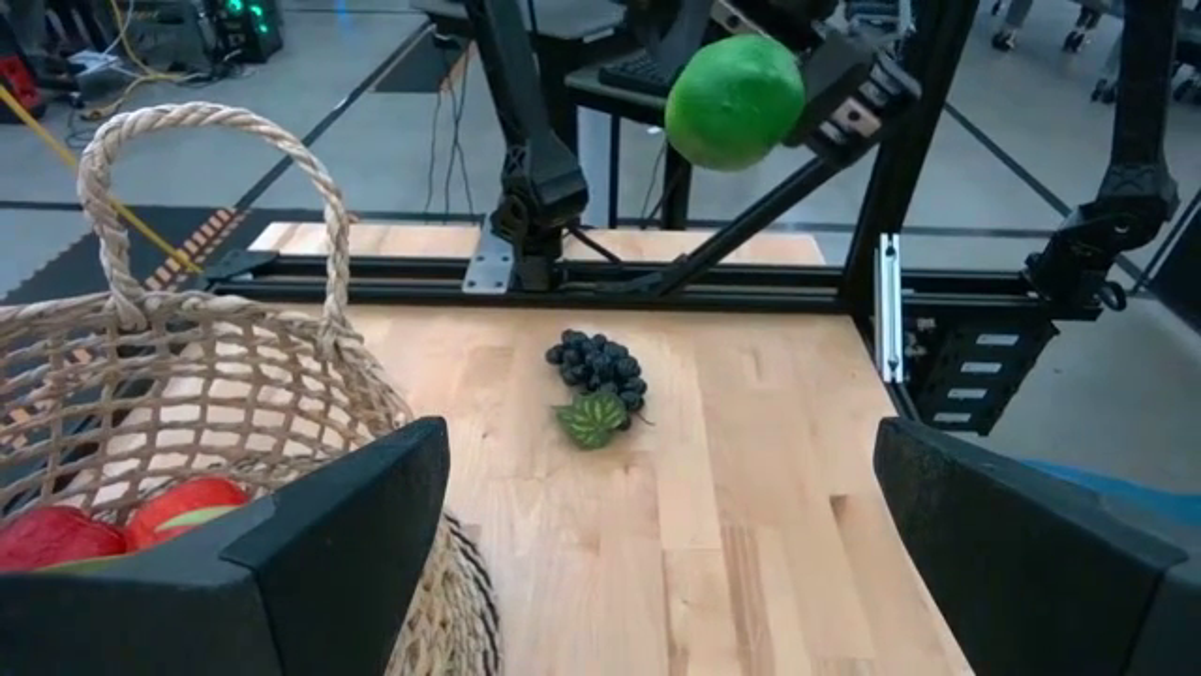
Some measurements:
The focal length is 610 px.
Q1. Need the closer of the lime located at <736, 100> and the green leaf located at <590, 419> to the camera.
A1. The lime.

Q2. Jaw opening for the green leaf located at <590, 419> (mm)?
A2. 52 millimetres.

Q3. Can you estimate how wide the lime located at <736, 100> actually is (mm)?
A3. 56 millimetres.

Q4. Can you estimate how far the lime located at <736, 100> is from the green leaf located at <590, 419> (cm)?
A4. 33.5 centimetres.

